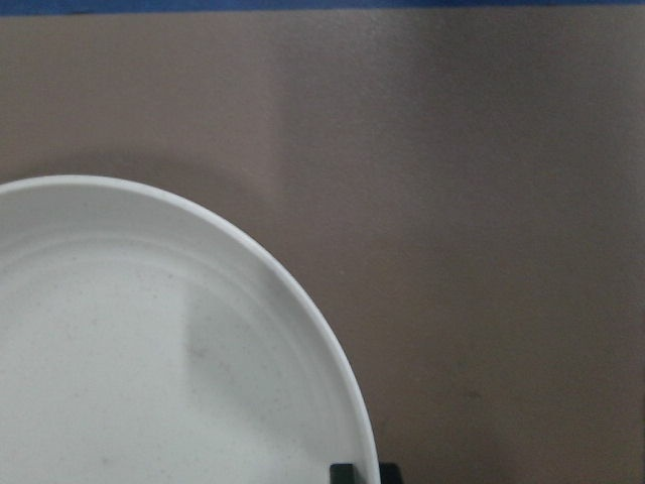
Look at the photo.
What distance separates point (383, 134) from the camera? No need to be exact.
6 in
What distance separates point (393, 163) from the camera? No need to be exact.
6 in
What distance separates point (491, 171) from the camera? No need to be exact.
6 in
